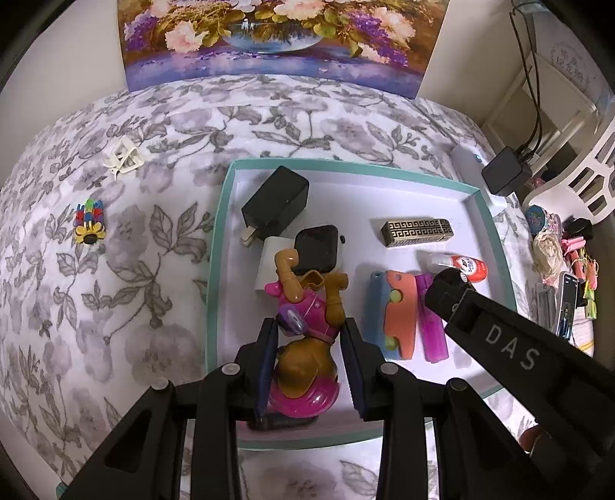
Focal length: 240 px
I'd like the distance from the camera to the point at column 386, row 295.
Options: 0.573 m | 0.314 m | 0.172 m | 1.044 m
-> 0.172 m
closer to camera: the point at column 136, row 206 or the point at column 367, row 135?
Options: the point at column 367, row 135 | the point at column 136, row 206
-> the point at column 136, row 206
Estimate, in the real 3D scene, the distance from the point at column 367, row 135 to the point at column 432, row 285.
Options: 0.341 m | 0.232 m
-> 0.232 m
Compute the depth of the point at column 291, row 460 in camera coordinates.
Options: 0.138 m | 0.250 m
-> 0.138 m
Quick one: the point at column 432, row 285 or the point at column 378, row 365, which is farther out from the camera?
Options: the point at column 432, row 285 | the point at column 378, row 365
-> the point at column 432, row 285
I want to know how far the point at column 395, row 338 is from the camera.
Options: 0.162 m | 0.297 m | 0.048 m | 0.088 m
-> 0.162 m
